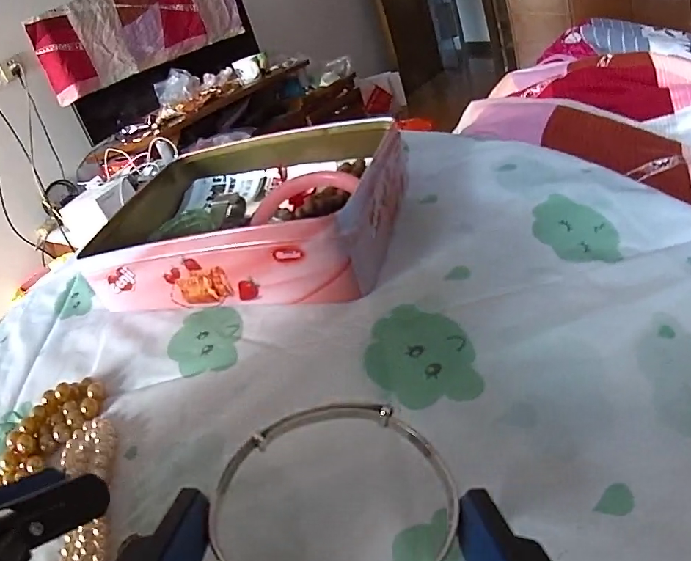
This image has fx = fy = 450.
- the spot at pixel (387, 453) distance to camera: 14cm
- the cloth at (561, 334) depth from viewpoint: 16cm
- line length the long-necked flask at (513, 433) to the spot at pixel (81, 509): not in view
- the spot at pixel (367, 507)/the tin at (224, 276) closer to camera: the spot at pixel (367, 507)
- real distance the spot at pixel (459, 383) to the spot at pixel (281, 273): 11cm
